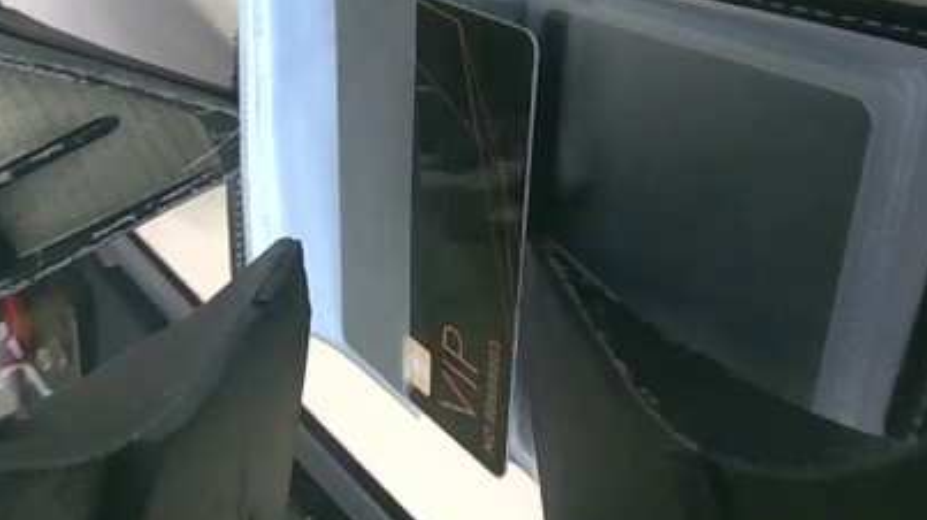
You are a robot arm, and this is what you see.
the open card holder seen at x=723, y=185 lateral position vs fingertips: 0.043 m right
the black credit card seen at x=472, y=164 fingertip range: 0.019 m
